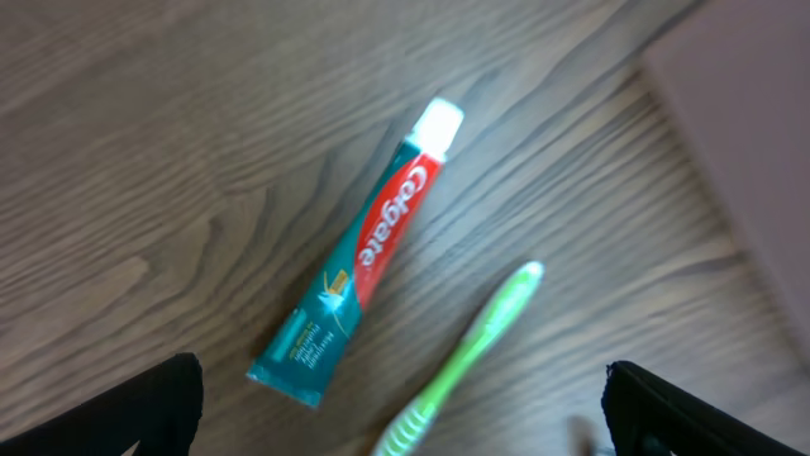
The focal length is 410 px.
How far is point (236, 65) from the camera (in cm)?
19.0
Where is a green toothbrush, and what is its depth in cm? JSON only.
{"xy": [403, 435], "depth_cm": 18.4}
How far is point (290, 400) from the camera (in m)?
0.193
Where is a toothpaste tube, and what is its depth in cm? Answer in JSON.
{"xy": [294, 367], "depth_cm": 18.3}
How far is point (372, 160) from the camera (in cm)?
19.1
